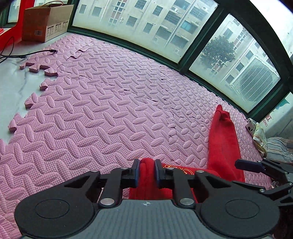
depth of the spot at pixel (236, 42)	44.5 centimetres.
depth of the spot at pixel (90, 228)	4.0 centimetres.
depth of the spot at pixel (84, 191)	6.4 centimetres.
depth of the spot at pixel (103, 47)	41.1 centimetres.
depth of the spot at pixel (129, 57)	43.4 centimetres.
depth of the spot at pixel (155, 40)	51.0 centimetres.
